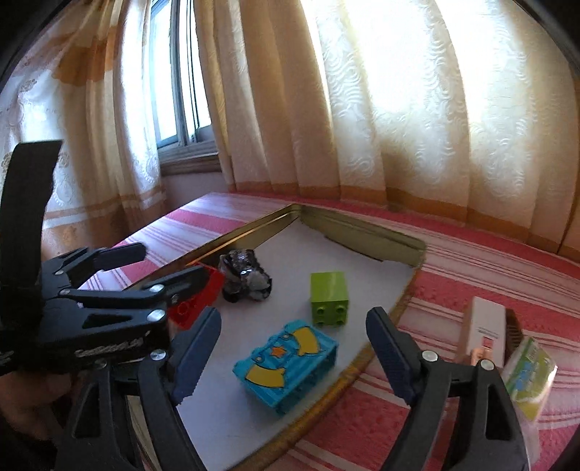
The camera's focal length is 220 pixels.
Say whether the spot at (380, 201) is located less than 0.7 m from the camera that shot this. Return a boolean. true
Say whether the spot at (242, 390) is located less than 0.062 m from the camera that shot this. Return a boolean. false
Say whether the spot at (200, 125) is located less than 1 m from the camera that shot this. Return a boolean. true
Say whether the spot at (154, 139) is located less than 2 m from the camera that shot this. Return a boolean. true
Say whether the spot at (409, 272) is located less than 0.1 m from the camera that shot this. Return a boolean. false
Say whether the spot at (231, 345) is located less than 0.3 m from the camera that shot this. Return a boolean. true
